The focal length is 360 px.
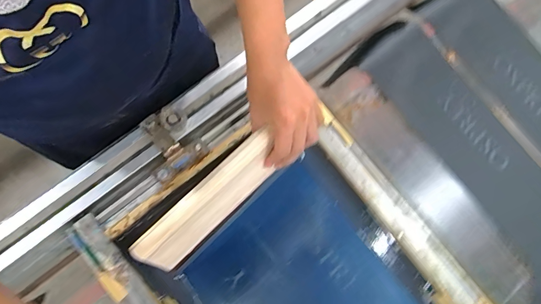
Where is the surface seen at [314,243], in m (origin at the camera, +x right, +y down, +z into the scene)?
(0.066, 0.137, 0.536)

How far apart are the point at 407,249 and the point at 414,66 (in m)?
0.308

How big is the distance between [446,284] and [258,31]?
430 millimetres

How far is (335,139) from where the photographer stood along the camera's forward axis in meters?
0.543

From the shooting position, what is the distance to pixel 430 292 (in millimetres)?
525

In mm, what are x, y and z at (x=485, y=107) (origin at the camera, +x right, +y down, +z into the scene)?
(351, -73, 588)

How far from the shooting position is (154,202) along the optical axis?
506 mm

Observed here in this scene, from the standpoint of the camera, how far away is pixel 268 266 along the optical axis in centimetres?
52.5

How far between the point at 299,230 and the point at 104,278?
0.277m

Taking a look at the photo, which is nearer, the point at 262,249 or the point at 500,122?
the point at 262,249

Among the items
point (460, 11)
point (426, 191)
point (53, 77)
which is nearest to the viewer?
point (53, 77)

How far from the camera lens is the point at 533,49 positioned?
0.616 meters

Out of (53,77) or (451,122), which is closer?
(53,77)

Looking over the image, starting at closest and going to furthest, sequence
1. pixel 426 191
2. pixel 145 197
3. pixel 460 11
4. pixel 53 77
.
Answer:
pixel 53 77 → pixel 145 197 → pixel 426 191 → pixel 460 11

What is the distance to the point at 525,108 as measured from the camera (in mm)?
608

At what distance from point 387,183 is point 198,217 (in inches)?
10.98

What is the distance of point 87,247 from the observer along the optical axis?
0.488m

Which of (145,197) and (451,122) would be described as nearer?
(145,197)

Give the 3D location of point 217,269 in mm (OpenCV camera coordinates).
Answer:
(-77, 170, 519)

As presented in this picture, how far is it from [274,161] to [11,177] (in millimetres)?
1227

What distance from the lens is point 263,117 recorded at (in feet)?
1.464

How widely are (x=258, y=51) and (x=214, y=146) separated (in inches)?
6.61

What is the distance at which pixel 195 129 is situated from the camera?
53.0 centimetres
